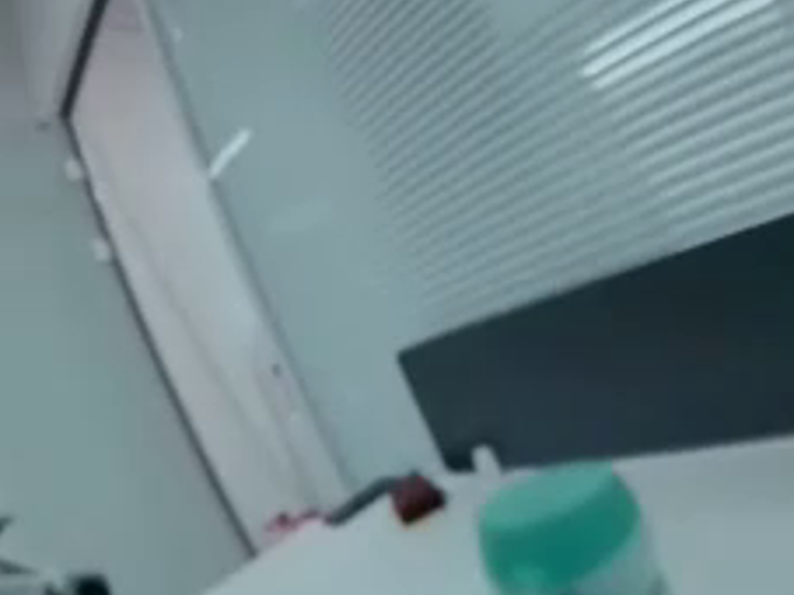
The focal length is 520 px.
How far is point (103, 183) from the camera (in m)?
1.80
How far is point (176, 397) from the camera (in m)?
1.82
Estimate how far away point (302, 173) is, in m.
0.93
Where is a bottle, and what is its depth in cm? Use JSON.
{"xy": [575, 558], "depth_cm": 15.3}
